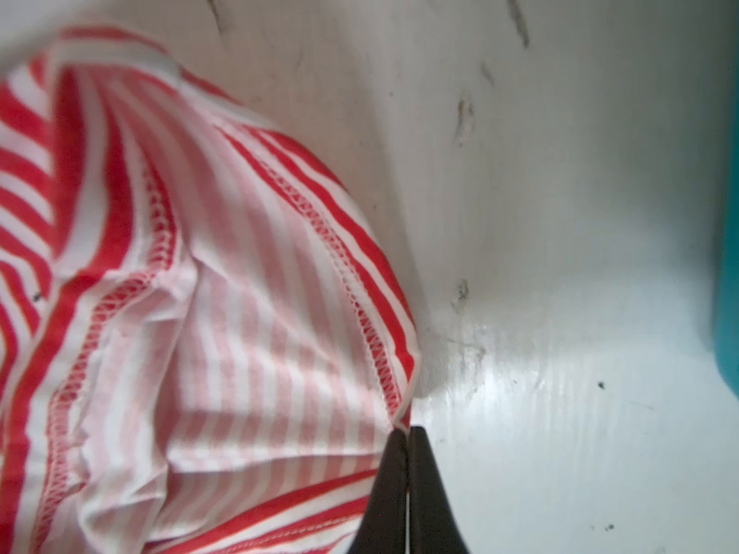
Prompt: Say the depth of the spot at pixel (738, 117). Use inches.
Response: 2.4 in

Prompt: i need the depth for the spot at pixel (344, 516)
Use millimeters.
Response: 111 mm

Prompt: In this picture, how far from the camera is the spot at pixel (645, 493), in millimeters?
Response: 105 mm

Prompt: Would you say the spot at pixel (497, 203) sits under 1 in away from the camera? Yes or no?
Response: no

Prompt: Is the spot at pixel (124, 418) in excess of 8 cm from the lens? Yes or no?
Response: yes

